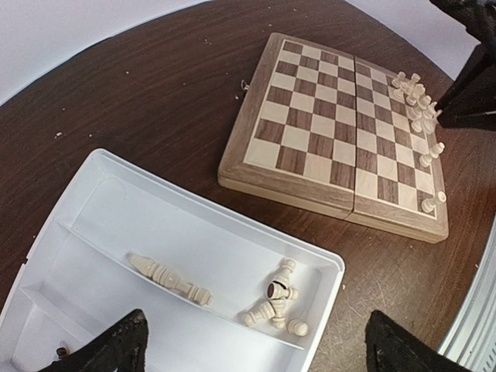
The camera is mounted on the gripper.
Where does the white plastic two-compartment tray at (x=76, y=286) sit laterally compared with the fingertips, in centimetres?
18.0 centimeters left
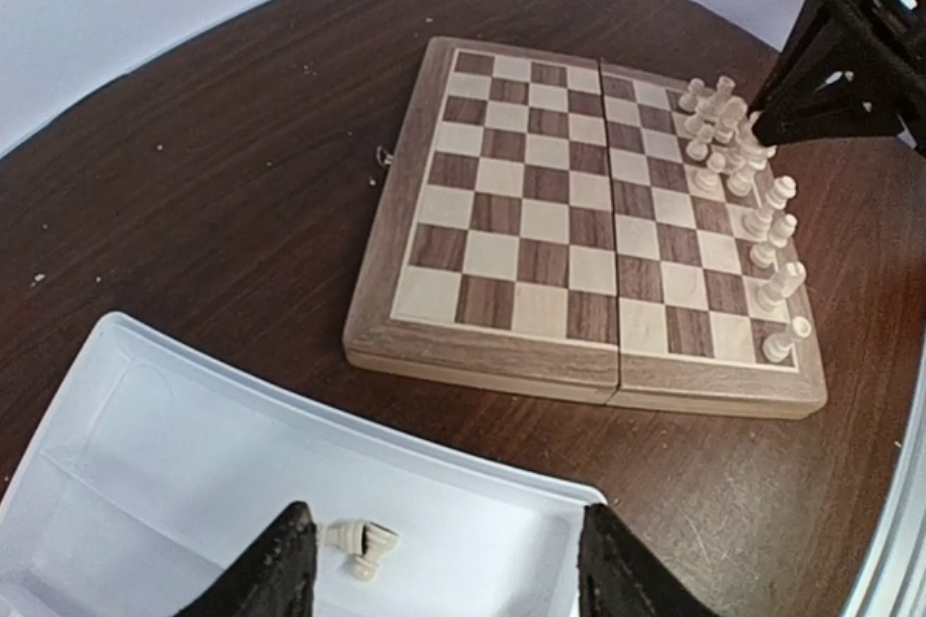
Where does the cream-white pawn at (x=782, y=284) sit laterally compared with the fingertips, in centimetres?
19.5 centimeters right
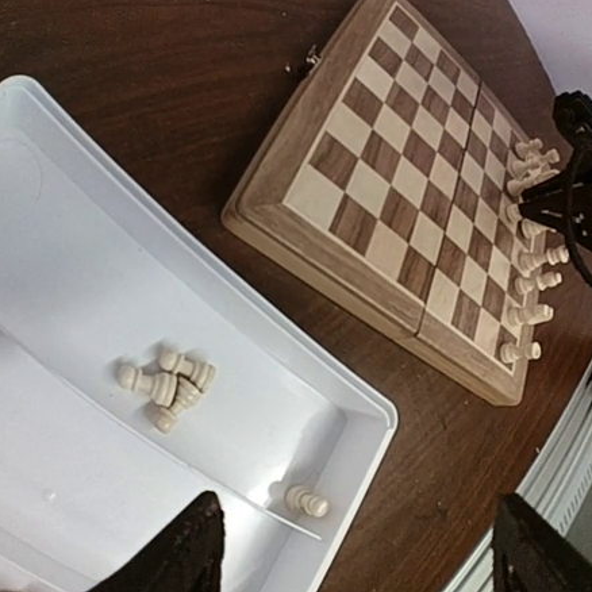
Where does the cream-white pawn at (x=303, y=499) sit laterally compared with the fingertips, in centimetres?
3.1 centimeters left
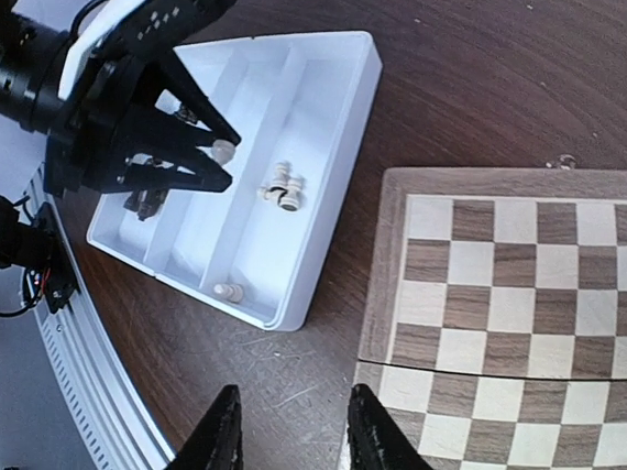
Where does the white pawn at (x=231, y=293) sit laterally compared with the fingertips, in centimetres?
5.1 centimeters left
